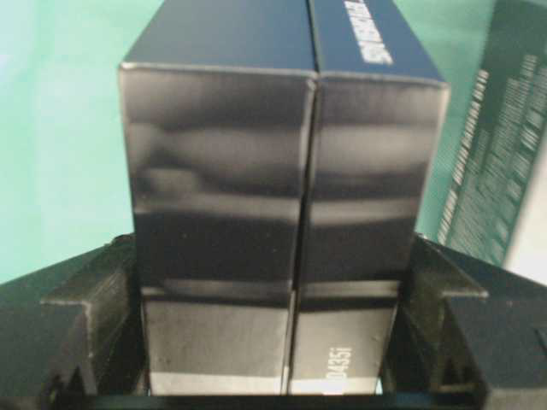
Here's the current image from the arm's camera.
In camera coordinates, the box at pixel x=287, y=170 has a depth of 3.7 inches.
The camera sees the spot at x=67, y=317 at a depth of 3.3 inches.
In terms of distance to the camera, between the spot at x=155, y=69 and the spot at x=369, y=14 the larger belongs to the spot at x=369, y=14.
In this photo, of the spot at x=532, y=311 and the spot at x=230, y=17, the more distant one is the spot at x=230, y=17.
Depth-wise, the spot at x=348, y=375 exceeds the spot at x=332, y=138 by 1.4 inches.
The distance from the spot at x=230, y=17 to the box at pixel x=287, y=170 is 1.4 inches.
